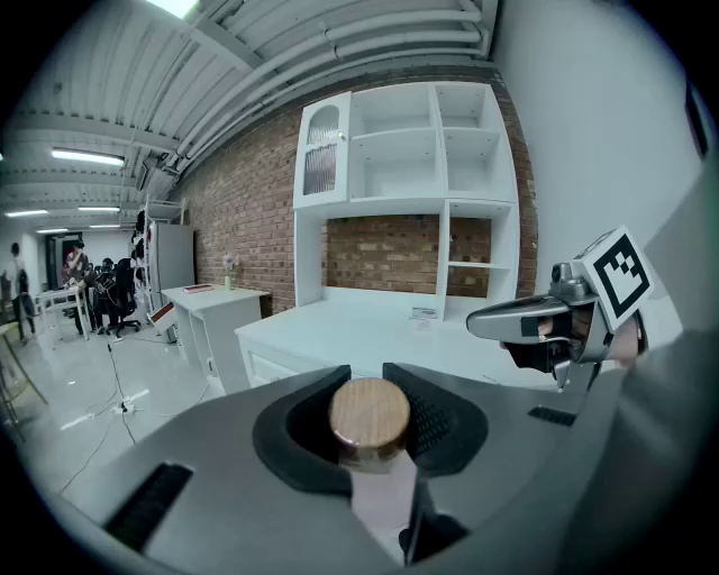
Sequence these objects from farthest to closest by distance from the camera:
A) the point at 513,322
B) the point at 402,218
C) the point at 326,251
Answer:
the point at 326,251, the point at 402,218, the point at 513,322

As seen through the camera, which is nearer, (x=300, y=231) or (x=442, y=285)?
(x=442, y=285)

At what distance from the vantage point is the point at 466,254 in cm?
83.9

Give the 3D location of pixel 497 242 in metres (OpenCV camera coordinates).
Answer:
(0.639, -0.203, 0.658)

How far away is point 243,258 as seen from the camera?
141.3 cm

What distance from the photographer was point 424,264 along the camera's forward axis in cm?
93.1

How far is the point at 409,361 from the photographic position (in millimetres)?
416

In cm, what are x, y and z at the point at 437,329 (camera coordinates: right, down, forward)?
(29.5, 17.1, 60.9)

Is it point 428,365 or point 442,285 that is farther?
point 442,285

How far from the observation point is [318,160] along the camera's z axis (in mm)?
709

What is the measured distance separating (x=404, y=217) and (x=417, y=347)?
735mm

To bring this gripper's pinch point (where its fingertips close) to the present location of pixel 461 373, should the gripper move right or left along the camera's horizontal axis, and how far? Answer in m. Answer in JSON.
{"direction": "right", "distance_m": 0.237}

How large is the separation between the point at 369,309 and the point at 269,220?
3.612 ft

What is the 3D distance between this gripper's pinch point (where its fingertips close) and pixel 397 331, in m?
0.518

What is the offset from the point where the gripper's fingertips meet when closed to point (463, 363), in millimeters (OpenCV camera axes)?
(266, 156, 279)

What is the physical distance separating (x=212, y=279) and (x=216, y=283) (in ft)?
0.303

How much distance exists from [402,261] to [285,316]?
2.269ft

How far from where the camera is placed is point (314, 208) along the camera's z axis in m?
0.785

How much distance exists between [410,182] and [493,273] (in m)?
0.641

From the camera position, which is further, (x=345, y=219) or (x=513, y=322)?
(x=345, y=219)

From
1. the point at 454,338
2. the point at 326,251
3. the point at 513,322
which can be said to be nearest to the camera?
the point at 513,322

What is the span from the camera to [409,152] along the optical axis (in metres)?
0.728

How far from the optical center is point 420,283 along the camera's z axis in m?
0.952

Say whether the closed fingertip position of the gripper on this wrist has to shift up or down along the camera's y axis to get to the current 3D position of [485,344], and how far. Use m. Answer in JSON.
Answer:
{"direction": "down", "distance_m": 0.144}

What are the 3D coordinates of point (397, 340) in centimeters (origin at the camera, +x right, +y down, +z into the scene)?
(11.9, 18.3, 53.4)

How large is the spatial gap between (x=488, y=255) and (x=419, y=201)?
0.515 metres

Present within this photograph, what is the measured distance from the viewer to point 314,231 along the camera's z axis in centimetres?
95.3
